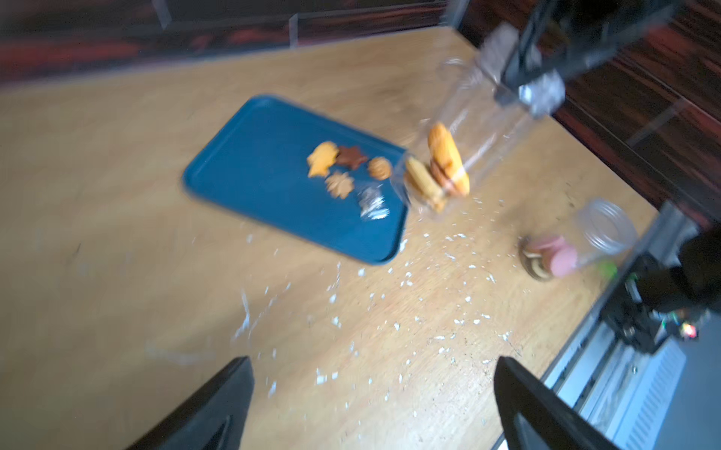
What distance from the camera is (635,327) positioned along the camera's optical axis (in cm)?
37.3

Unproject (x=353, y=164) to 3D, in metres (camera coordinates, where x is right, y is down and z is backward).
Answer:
(-0.024, -0.096, -0.406)

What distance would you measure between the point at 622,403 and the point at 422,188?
15.41 inches

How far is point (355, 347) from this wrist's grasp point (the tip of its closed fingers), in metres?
0.21

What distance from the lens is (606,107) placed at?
58.4 cm

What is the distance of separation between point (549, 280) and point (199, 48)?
28.18 inches

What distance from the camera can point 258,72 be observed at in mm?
491

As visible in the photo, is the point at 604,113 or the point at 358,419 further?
the point at 604,113

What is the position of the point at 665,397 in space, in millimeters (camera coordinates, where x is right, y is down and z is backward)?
(406, 218, -344)

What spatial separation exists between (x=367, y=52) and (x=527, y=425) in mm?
706

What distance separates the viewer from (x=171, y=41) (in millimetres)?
436

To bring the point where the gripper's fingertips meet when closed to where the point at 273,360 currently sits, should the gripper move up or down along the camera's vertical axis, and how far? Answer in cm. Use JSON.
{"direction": "down", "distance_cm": 8.4}

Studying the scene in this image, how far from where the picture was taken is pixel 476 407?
29.1cm

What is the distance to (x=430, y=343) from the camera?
315 millimetres

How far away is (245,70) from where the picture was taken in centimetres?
48.7

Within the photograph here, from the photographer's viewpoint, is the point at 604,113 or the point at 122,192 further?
the point at 604,113

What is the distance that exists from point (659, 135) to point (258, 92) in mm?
826

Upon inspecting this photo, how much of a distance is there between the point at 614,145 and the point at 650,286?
0.36 metres

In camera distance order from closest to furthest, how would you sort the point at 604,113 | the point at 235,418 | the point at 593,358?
the point at 235,418 < the point at 593,358 < the point at 604,113

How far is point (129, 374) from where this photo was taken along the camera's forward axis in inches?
9.51

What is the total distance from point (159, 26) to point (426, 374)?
2.094 ft

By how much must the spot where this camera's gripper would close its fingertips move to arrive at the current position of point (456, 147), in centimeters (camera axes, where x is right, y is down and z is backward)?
(6.9, -11.0, -10.4)

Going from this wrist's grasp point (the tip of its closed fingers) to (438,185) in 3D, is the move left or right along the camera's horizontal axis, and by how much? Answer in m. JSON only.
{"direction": "right", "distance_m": 0.057}

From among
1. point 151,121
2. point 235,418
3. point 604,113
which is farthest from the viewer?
point 604,113

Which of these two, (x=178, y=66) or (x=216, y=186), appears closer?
(x=216, y=186)

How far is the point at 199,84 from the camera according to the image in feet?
1.46

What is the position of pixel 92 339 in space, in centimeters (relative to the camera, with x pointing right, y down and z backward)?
(-27.3, 10.3, -24.8)
